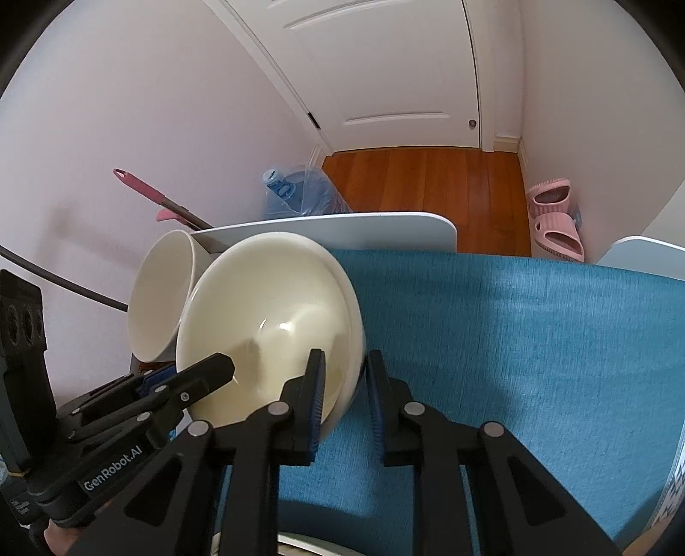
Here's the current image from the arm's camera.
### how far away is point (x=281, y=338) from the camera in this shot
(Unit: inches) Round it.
roughly 6 inches

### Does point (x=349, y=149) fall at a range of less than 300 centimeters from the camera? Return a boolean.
true

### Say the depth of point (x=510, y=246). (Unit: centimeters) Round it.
roughly 79 centimeters

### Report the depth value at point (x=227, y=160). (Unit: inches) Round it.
roughly 28 inches

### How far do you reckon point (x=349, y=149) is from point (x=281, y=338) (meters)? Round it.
roughly 1.28 meters

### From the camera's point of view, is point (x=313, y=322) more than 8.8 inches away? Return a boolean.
false

